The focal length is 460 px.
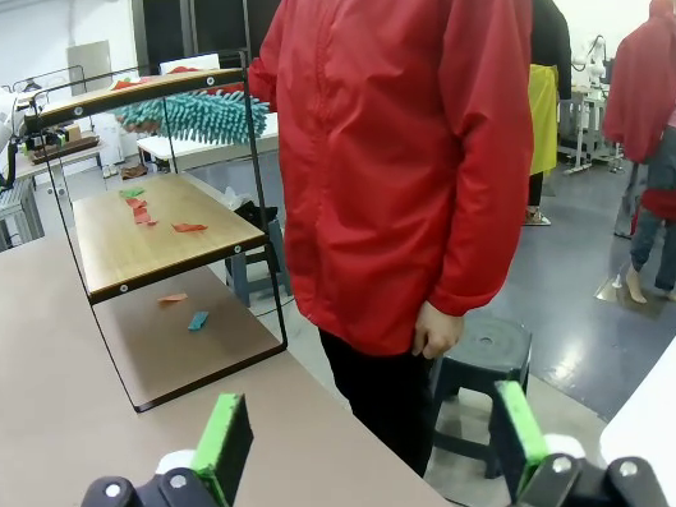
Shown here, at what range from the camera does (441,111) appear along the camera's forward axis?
0.582m

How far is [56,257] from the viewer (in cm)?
91.2

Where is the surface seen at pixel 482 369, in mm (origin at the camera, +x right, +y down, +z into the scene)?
(380, 306, 1147)

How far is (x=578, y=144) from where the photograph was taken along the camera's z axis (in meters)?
3.904

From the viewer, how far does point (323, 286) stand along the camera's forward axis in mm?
752

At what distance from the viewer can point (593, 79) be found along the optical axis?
401.9 centimetres

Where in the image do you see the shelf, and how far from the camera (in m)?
[148, 236], 0.529 m

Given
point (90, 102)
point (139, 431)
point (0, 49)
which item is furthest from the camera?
point (0, 49)

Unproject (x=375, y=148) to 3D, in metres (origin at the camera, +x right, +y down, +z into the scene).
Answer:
(0.049, -0.140, 0.605)

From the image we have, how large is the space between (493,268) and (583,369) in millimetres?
1350

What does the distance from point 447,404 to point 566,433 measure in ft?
1.435

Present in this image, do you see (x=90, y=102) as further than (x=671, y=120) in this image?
No

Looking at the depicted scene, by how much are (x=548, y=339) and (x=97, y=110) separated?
1916 millimetres

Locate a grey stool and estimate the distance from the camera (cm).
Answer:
(473, 358), 118.5 cm

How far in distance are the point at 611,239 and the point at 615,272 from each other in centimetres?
47.6

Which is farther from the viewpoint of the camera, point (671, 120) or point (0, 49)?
point (0, 49)

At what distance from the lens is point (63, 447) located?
42.4 cm

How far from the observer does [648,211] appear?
70.89 inches

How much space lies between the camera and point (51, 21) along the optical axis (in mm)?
4758
